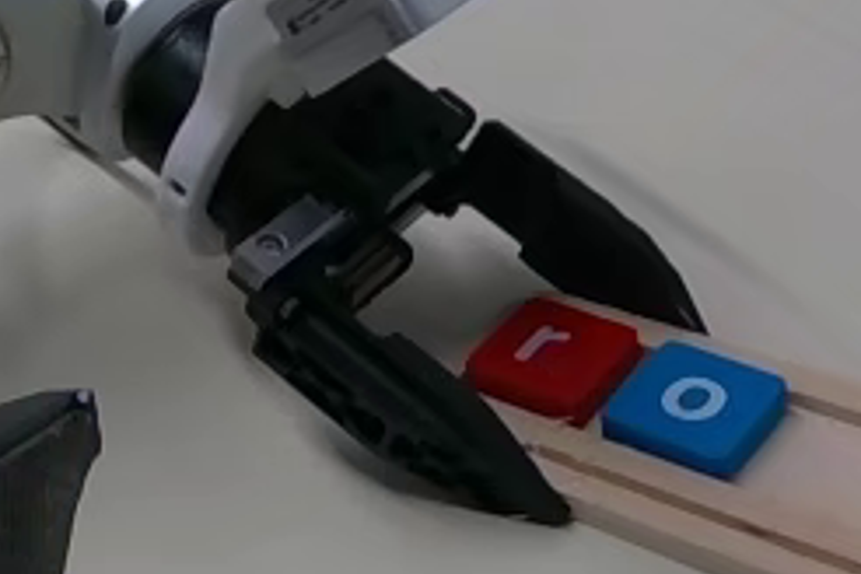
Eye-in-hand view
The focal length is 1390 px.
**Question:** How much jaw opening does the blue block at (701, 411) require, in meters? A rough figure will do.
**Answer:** 0.03 meters.

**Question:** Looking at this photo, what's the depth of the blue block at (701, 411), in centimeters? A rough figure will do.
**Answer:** 29 centimeters.

